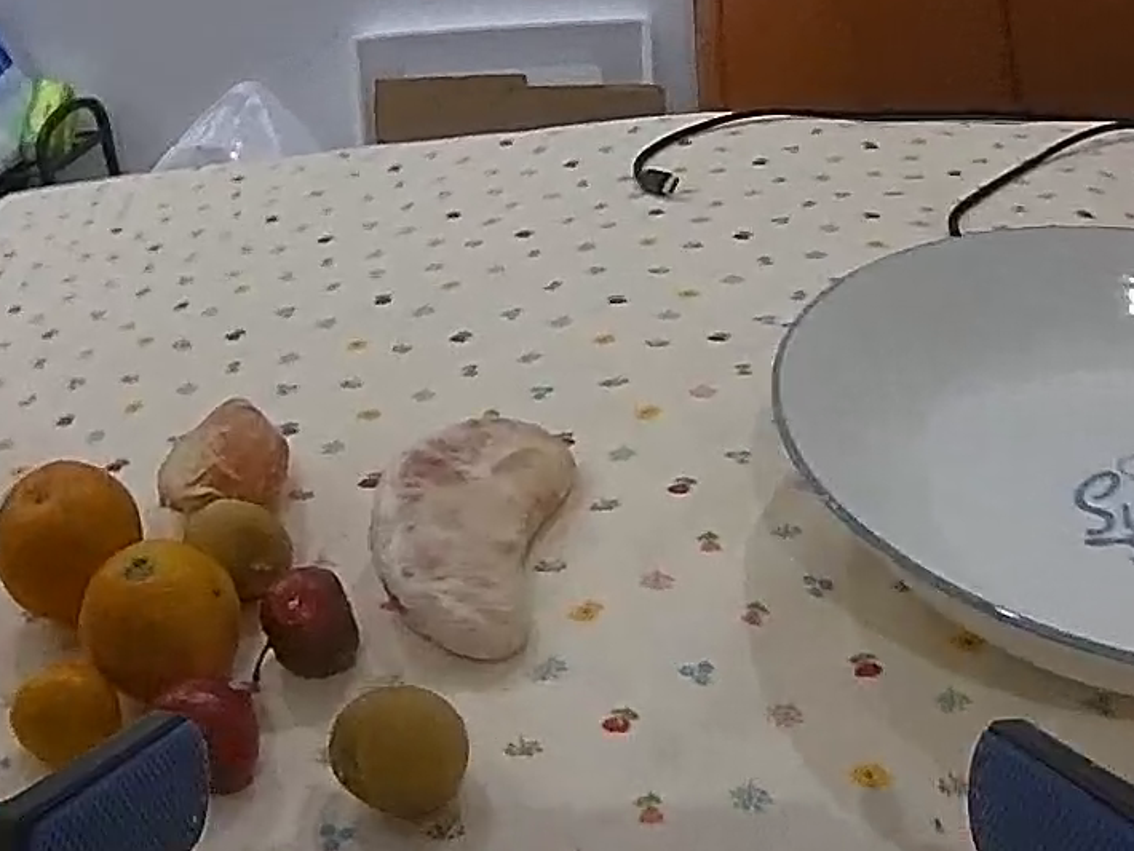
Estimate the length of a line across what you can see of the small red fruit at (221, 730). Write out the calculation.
Real size ≈ 2.4 cm
Edges: (185, 680), (254, 776)
Apparent size = sqrt((254 - 185)^2 + (776 - 680)^2) = 118 px
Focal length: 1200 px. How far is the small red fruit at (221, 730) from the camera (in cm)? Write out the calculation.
Depth = focal length * real size / apparent size = 1200 * 2.4 / 118 = 24.4 cm
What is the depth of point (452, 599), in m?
0.264
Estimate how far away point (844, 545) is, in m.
0.288
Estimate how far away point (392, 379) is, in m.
0.383
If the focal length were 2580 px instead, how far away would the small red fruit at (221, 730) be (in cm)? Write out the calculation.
Depth = focal length * real size / apparent size = 2580 * 2.4 / 118 = 52.5 cm
